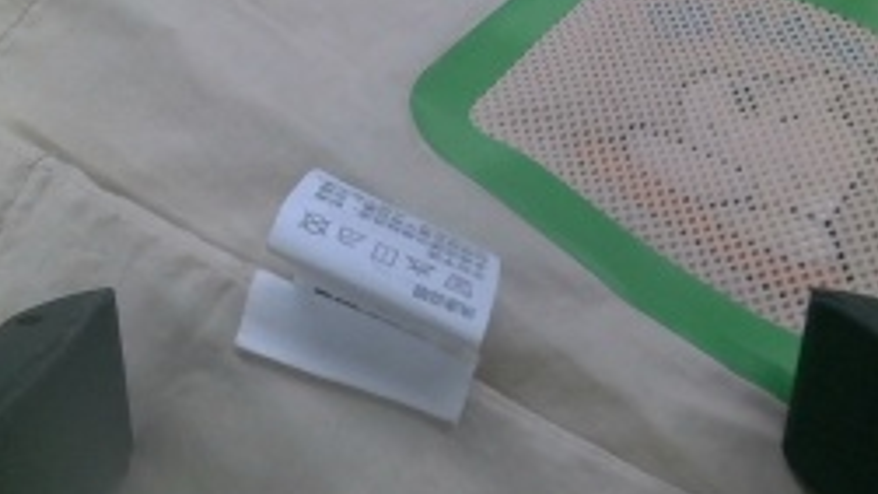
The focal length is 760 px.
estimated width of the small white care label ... 0.02 m.
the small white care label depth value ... 0.10 m.
